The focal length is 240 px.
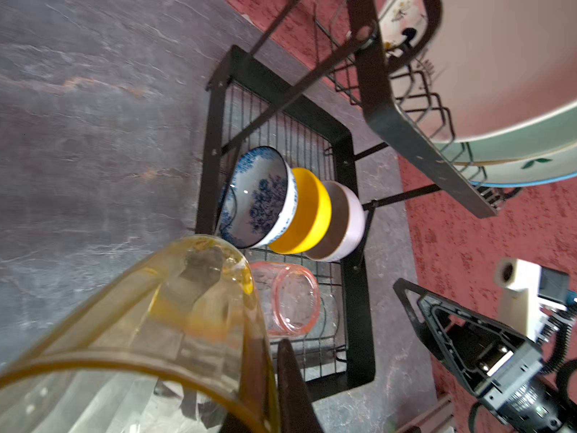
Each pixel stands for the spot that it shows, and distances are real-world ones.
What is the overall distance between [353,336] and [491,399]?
19.3 centimetres

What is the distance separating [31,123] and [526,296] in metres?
0.512

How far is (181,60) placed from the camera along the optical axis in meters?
0.340

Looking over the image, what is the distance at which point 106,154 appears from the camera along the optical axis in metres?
0.249

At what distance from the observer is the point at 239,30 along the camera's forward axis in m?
0.441

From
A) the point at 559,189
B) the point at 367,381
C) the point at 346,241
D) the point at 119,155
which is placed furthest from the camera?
the point at 559,189

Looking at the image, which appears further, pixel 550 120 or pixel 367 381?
pixel 367 381

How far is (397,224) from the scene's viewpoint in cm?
71.0

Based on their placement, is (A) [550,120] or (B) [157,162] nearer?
(A) [550,120]

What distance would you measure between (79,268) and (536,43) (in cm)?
39.7

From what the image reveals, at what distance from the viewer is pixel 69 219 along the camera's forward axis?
21.5 cm

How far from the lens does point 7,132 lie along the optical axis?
0.198 meters

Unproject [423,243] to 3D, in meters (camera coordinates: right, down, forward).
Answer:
(0.414, 0.078, 0.792)

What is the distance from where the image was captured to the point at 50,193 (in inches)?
8.24

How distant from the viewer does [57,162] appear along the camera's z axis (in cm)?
21.8

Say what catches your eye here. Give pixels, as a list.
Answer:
- amber glass [136, 330]

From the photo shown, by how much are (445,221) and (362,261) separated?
1.570 ft

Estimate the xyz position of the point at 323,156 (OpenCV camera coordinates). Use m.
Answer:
(0.073, -0.121, 0.531)
